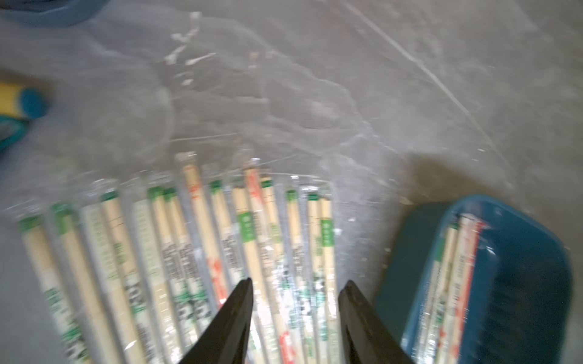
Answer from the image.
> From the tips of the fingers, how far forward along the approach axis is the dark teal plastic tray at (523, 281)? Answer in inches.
3.9
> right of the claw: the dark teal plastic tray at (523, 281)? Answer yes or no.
yes
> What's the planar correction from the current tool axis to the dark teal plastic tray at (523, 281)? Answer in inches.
10.8 right; 4.9 down
